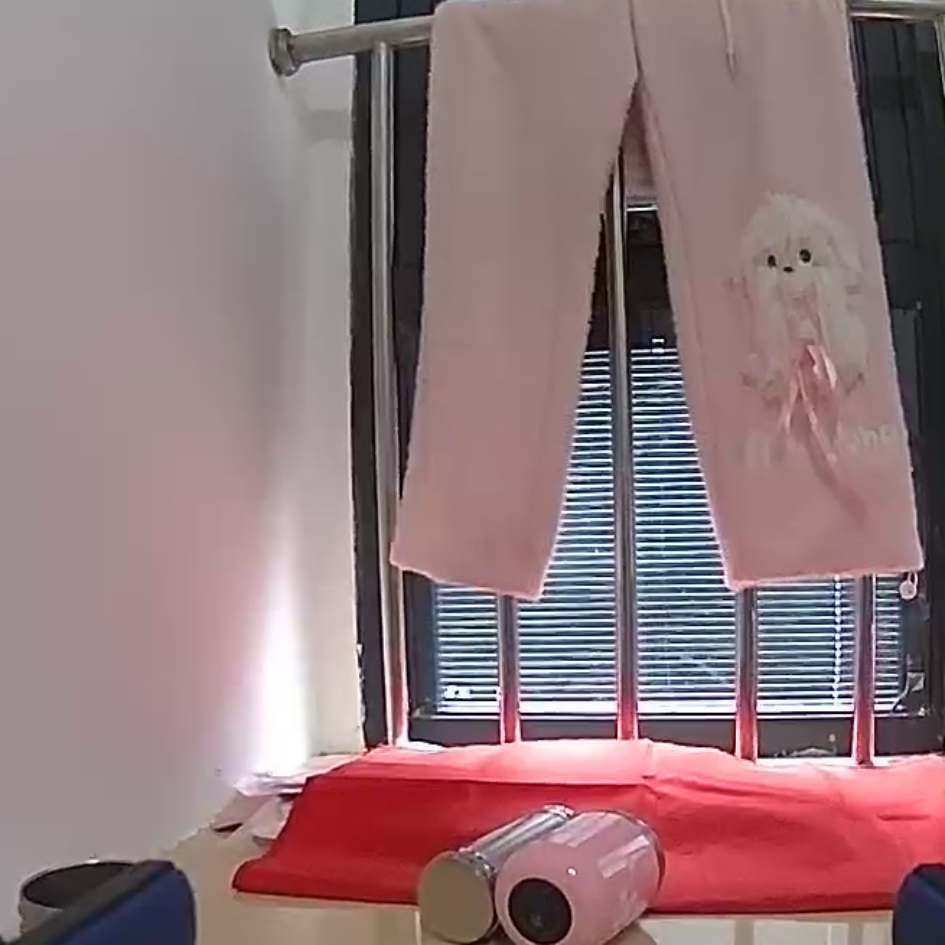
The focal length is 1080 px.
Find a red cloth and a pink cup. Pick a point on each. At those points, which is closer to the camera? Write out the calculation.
Red cloth: pixel (797, 830), depth ~ 88.1 cm
Pink cup: pixel (580, 883), depth ~ 65.1 cm
Compare the depths: 65.1 < 88.1
Closer: pink cup
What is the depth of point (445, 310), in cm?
108.6
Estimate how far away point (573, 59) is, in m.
1.052
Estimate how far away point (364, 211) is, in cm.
122.4
